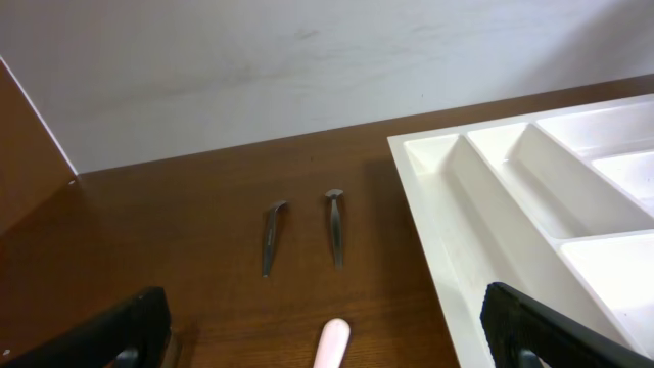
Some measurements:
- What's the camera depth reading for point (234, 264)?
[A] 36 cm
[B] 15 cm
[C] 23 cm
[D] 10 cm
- A
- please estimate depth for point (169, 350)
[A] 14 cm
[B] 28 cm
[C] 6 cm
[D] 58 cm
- B
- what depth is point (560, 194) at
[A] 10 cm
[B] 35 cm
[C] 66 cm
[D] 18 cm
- B
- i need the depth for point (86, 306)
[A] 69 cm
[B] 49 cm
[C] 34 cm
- C
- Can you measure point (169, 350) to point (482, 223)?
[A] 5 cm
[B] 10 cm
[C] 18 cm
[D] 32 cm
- D
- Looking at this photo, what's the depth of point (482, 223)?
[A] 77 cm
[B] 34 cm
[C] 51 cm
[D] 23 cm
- B
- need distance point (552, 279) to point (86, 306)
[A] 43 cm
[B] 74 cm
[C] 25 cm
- A
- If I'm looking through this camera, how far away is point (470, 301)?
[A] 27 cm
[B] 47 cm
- A
